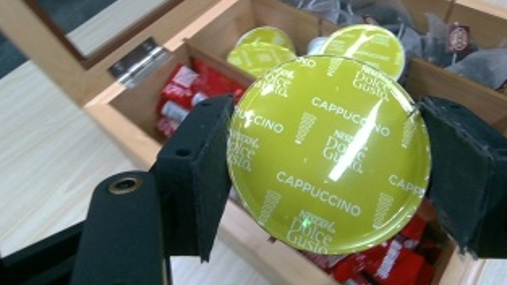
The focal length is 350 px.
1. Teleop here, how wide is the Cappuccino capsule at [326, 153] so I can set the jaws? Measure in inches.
1.8
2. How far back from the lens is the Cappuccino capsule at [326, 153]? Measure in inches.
3.0
